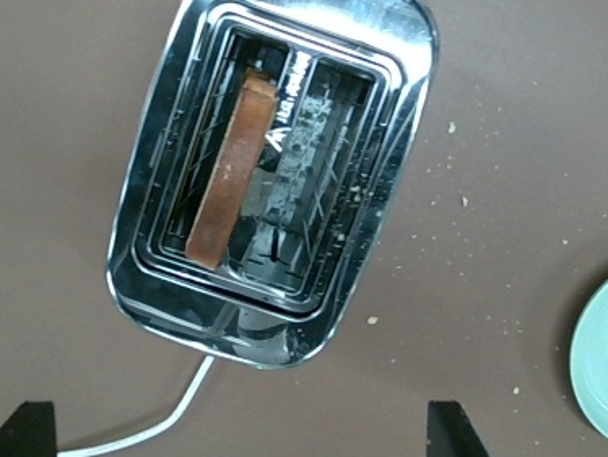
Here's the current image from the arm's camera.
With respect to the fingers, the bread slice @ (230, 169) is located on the left.
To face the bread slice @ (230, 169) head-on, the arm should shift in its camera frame up.
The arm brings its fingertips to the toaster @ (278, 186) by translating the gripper 0.007m right, 0.037m up and 0.224m forward.
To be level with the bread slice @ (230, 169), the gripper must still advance 0.156m.
